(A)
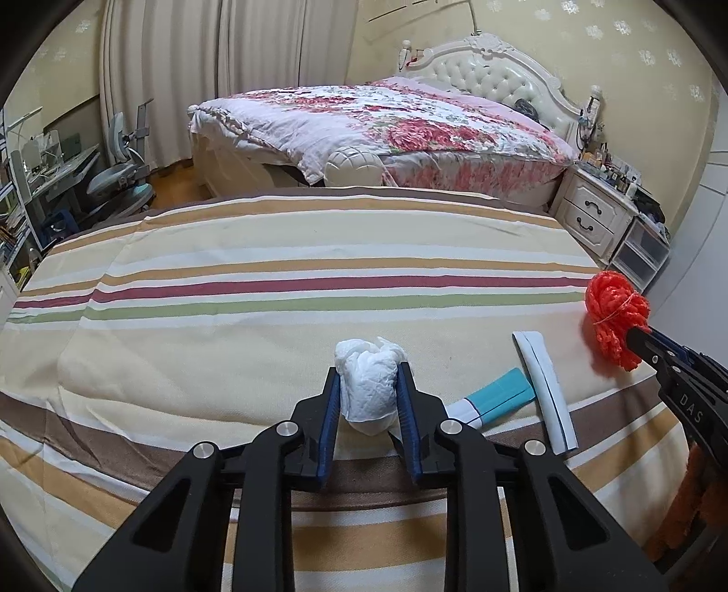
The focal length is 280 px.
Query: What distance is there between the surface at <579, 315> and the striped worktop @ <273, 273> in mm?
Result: 264 mm.
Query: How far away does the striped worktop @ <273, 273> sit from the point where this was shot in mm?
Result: 199 mm.
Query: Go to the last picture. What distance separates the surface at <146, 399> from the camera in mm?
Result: 120 mm.
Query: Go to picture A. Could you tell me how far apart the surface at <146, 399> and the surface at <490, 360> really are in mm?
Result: 216 mm.
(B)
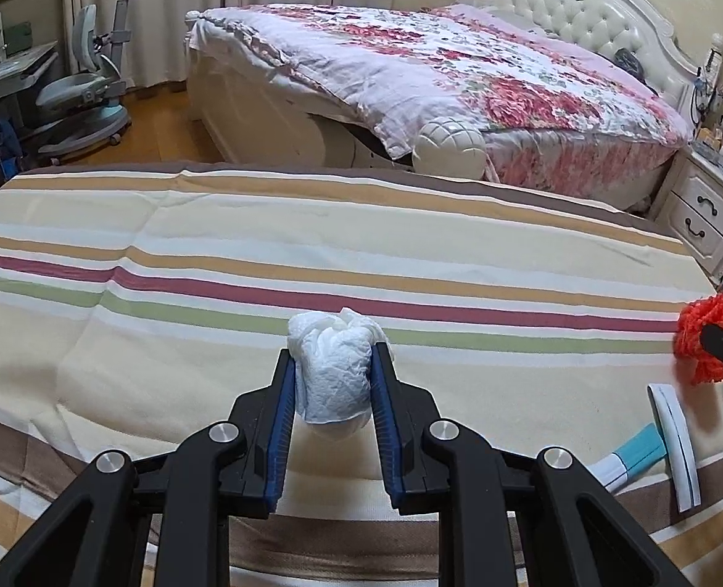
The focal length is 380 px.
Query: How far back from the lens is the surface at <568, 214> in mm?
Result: 319 mm.
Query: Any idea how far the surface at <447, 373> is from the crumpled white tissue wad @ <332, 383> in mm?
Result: 98 mm.
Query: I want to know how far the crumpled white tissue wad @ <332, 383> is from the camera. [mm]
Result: 112 mm.
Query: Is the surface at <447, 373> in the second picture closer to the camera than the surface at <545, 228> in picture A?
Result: Yes.
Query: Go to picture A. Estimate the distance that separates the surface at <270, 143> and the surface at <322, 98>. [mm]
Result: 628 mm.
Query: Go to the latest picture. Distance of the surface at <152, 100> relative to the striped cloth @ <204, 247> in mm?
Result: 2589 mm.
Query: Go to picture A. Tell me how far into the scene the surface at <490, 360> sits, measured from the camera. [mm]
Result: 165 mm.
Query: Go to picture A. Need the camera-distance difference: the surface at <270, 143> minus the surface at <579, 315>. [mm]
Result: 300 mm.
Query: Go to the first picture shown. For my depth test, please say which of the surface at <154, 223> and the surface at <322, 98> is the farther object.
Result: The surface at <322, 98>.
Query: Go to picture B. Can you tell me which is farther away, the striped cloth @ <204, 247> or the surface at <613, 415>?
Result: The striped cloth @ <204, 247>.
